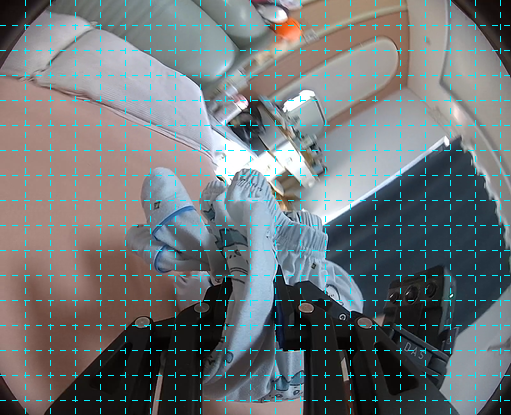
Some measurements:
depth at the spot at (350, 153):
182 centimeters
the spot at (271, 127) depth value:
114 centimeters
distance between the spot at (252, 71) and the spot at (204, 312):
130 centimeters
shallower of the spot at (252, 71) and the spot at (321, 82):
the spot at (252, 71)
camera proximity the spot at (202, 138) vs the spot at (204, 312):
the spot at (204, 312)
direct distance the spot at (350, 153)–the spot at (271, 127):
114 centimeters
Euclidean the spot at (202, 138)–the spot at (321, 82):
133 centimeters
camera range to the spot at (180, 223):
12 centimeters
